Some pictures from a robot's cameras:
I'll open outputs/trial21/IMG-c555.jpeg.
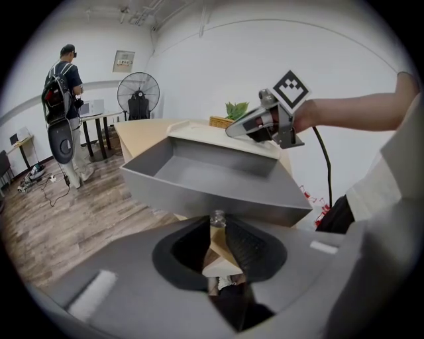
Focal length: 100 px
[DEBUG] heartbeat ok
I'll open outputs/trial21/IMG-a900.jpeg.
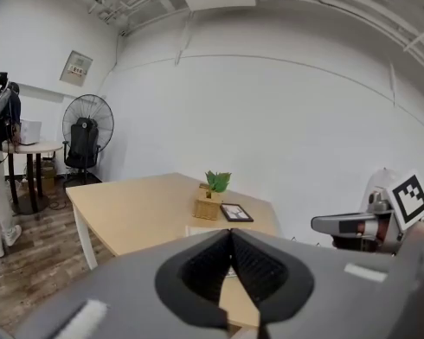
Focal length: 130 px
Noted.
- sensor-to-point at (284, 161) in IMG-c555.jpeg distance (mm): 417
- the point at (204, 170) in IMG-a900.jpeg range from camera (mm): 1276
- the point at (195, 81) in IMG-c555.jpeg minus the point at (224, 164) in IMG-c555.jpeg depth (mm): 888
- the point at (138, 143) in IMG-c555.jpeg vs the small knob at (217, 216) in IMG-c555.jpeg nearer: small knob at (217, 216) in IMG-c555.jpeg
